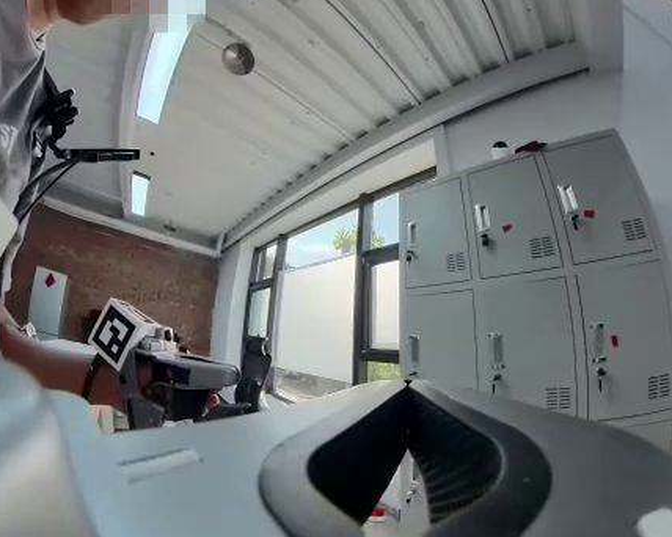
Q: Tell me how far into the scene the lockers at pixel <525, 288> sits, measured from the camera. Report lengths in metres. Number only.
A: 0.55
Q: From the spot at pixel <602, 289>, how far is the lockers at pixel <525, 288>? Report lengths in metres. Number only.
A: 0.22
Q: So how far away from us is the spot at pixel <523, 283> in this picture? Report lengths in metres. Number only.
A: 0.55
